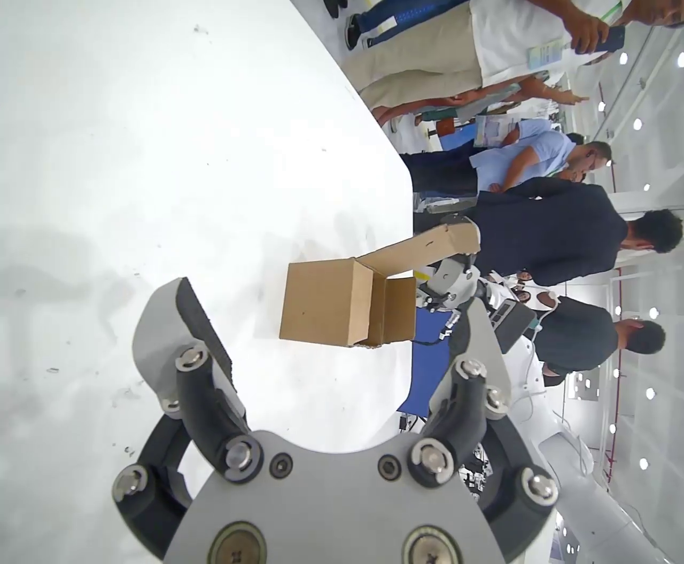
Give me the range from the camera to pixel 359,424. (Unit: millimetres) Number only.
Answer: 424
Give me the range from the camera to the carton at 332,308. (Unit: millimetres) Number only.
Answer: 239
Give me the range from the camera to pixel 498,459. (Unit: millimetres) Number only.
Answer: 72
Give me the range from the camera to pixel 591,288. (Unit: millimetres) Number only.
Answer: 5601
Give me the range from the camera to pixel 264,46. (Unit: millimetres) Number only.
Answer: 243
Give me the range from the camera to pixel 160,194. (Unit: millimetres) Number only.
Answer: 167
How far from the camera would you say pixel 113,353 is (millimetres)? Number only.
Answer: 144
